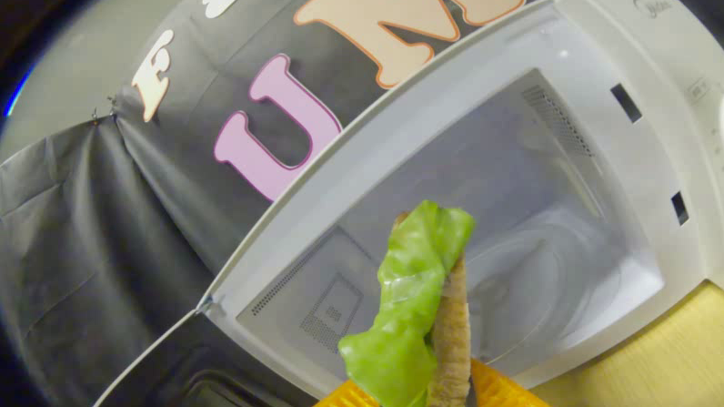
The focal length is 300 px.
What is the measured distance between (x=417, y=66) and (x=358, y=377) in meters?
0.505

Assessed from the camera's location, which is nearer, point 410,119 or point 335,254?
point 410,119

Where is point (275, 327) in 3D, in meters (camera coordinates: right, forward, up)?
(-0.078, 0.219, -0.113)

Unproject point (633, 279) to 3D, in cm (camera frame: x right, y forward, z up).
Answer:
(19.6, 13.8, -5.8)

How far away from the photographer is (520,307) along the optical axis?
0.222 m

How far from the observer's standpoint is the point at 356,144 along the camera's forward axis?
13.9 centimetres

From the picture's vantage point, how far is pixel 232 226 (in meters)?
0.705

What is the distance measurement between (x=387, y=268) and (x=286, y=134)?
53.3 cm

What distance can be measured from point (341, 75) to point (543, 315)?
0.525 meters

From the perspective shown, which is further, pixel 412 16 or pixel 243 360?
pixel 412 16

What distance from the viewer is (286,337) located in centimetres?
22.1

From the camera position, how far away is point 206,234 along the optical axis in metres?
0.749

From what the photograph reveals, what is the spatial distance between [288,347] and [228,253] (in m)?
0.612

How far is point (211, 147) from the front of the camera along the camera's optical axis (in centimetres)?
65.9

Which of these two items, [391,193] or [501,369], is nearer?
[501,369]

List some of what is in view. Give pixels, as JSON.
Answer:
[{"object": "white microwave oven", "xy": [658, 66]}]

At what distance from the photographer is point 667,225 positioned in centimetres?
9.4

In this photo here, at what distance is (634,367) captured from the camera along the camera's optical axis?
0.104 meters
